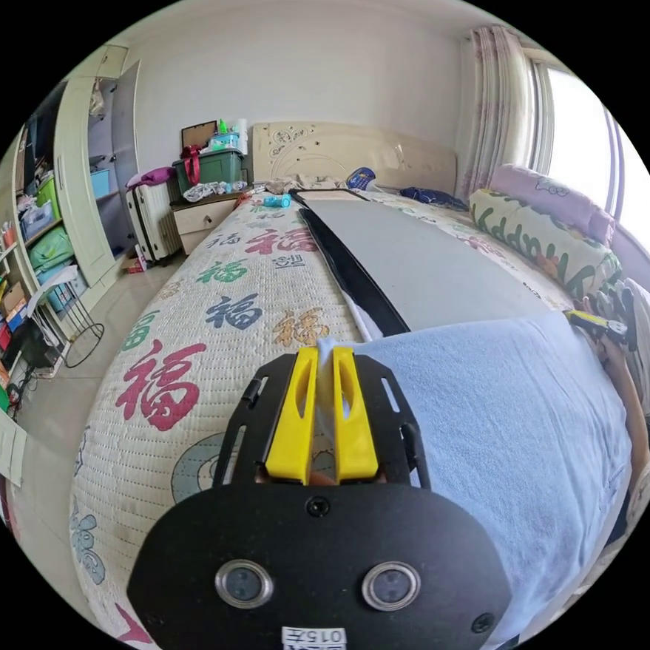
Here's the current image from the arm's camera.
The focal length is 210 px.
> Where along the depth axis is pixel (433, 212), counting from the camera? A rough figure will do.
approx. 134 centimetres
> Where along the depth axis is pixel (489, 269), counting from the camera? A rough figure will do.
approx. 53 centimetres
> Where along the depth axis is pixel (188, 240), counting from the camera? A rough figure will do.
approx. 158 centimetres
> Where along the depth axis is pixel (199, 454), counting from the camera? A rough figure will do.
approx. 16 centimetres
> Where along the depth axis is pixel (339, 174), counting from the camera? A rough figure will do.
approx. 193 centimetres
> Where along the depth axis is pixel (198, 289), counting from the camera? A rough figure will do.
approx. 40 centimetres
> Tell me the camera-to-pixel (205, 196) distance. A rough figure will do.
approx. 140 centimetres
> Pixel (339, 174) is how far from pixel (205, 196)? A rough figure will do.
approx. 138 centimetres
